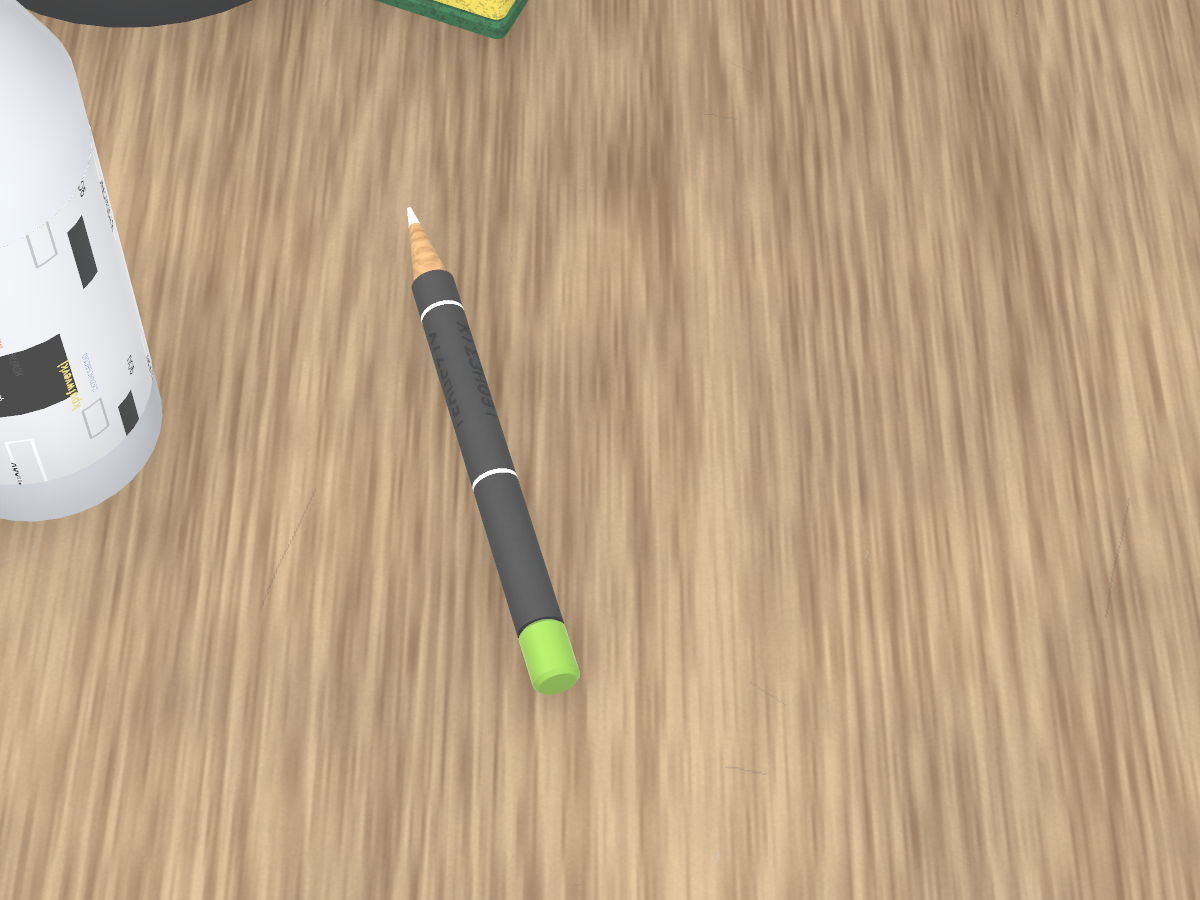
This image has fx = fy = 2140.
### Less than 36 cm between the lens and the pen near 491,472?
No.

### what is distance of the surface at 481,317 to the camera
Measure in centimetres. Just the number.
50.8

### I want to know how far the surface at 92,90 is from the camera. Measure in centimetres. Just the number.
54.7

### Give me the range from the camera to the surface at 984,705. Measure in centimetres. Just the number.
45.2

### Estimate the real-world distance between the pen near 491,472 and the surface at 1042,240. Measure in centimetres. Just the number.
15.4

### What's the distance between the surface at 79,64 and the surface at 59,323? Measure in centimetres. Just the number.
14.9

### Which one is farther, camera-wise: the surface at 59,323 or the surface at 961,417?
surface at 961,417

